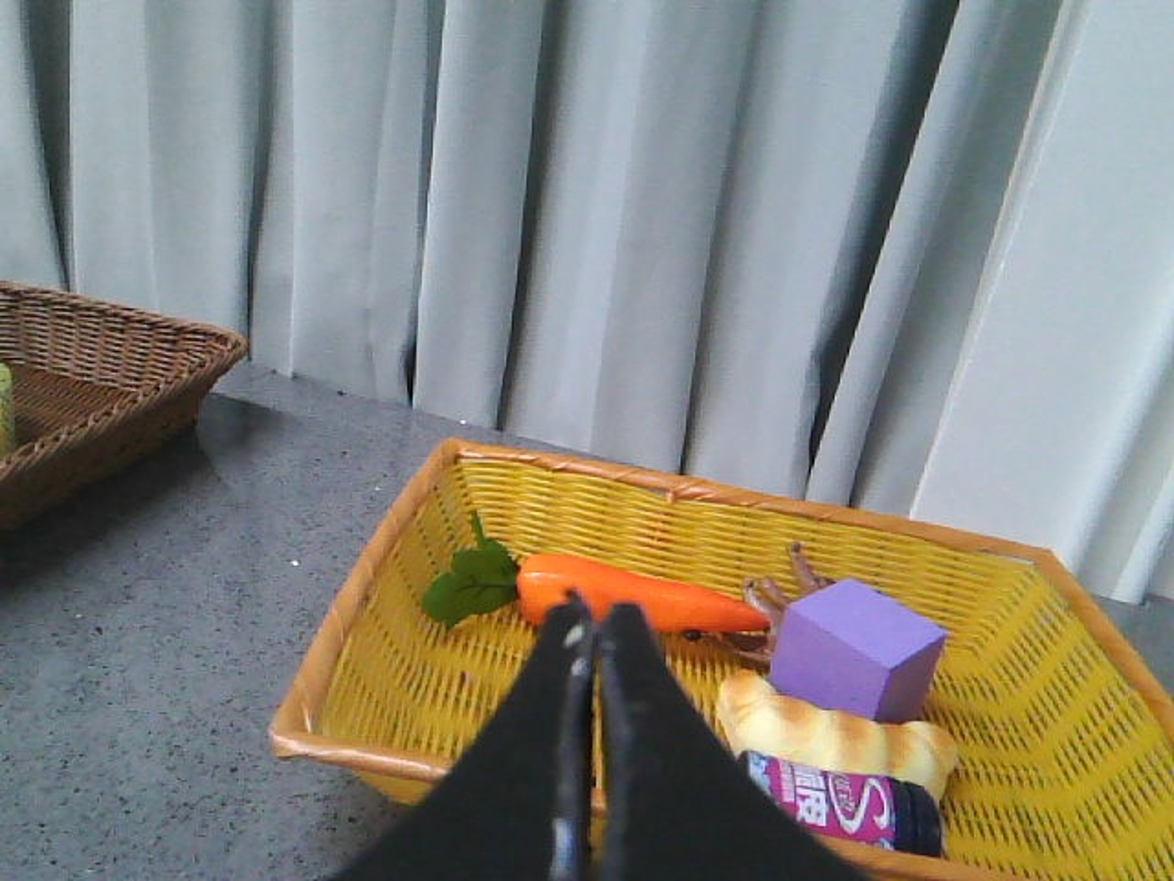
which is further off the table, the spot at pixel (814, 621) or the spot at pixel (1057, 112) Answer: the spot at pixel (1057, 112)
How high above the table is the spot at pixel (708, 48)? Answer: approx. 324 mm
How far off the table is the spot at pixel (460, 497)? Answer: approx. 40 mm
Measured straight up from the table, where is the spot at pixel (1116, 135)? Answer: approx. 317 mm
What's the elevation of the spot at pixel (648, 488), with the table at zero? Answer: approx. 61 mm
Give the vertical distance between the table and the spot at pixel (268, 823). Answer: approx. 0 mm
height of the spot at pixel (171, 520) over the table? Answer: approx. 0 mm
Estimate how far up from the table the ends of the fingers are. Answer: approx. 242 mm
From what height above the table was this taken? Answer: approx. 316 mm
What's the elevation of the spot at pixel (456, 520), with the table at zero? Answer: approx. 34 mm
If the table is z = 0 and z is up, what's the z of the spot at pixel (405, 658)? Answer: approx. 23 mm
